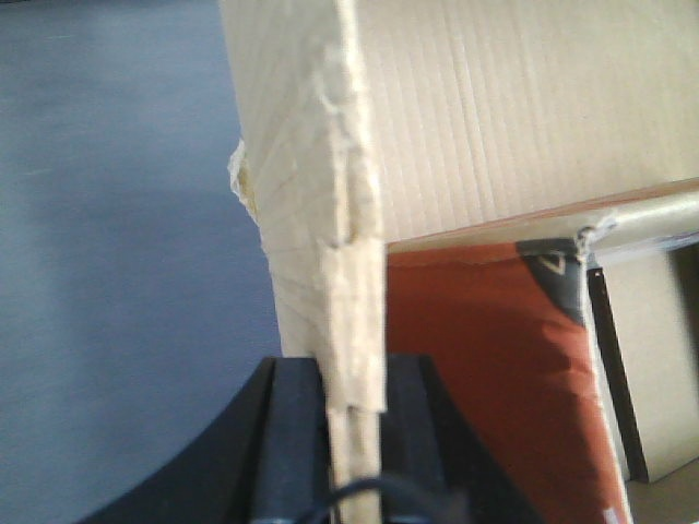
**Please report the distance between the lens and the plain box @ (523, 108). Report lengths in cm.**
approximately 30.1 cm

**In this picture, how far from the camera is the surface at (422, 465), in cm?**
approximately 7.6 cm

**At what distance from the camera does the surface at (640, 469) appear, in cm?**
approximately 29.5 cm

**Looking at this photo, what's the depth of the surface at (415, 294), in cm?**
approximately 17.0 cm

